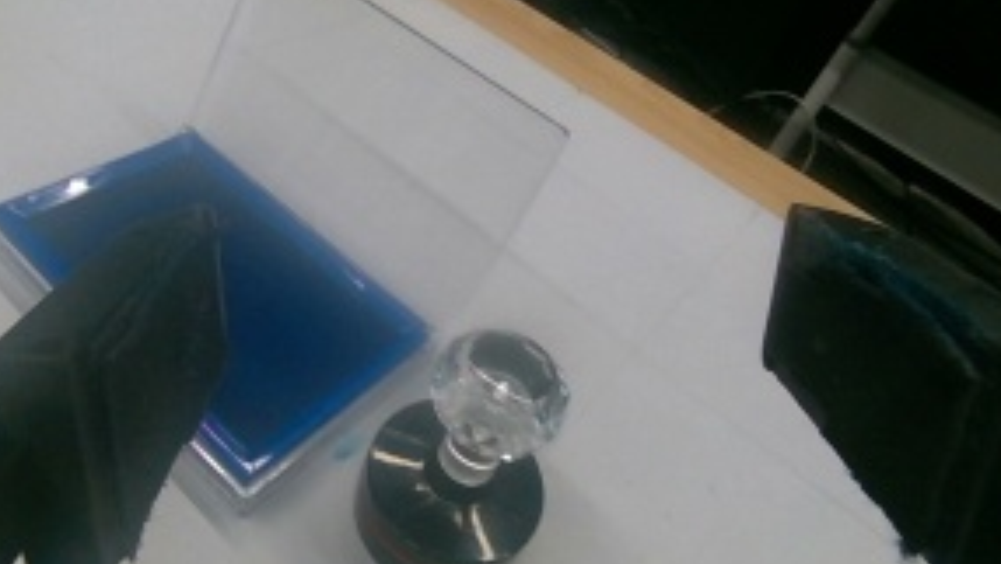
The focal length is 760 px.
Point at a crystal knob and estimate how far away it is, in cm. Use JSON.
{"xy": [502, 394], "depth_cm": 18.1}
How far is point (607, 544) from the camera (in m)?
0.238
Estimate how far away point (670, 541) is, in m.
0.245
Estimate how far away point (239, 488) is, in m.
0.207
